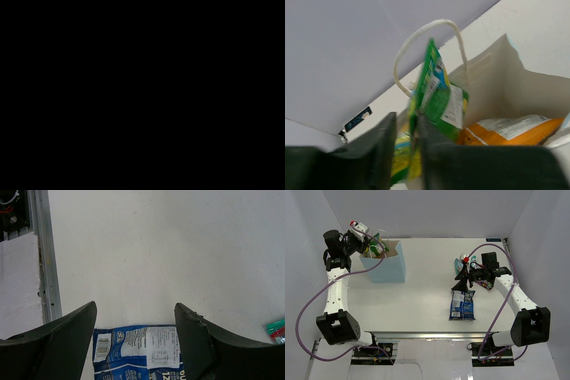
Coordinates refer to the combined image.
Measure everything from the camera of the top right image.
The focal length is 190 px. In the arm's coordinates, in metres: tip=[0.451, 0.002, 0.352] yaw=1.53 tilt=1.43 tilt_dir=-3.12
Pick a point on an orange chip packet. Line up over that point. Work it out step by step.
Orange chip packet: pixel (513, 130)
Where the gripper would land: (473, 174)
Offset right in the image ≈ 0.084 m
Offset up in the image ≈ 0.020 m
Image right, in the arm's axes = (cos(yaw), sin(yaw)) = (cos(1.53), sin(1.53)) = (0.041, 0.999)
Image up, in the arm's axes = (-sin(yaw), cos(yaw)) = (-0.999, 0.041)
Move = offset right × image right + offset up × image up = 0.084 × (0.041, 0.999) + 0.020 × (-0.999, 0.041) = (-0.017, 0.085) m
Target = tip + move = (0.451, 0.002) + (-0.017, 0.085) = (0.434, 0.087) m
Length of the move = √((-0.017)² + 0.085²) = 0.087 m
Lined up to begin with (within 0.02 m)? 0.087 ≥ 0.02, so no
